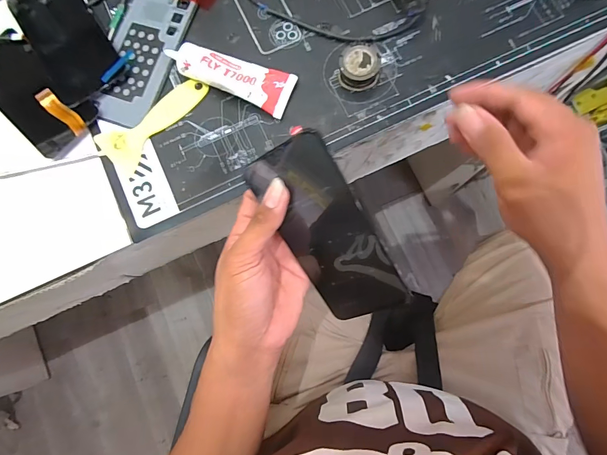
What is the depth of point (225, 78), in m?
0.338
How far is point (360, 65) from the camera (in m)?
0.335
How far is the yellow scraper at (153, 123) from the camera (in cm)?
36.0
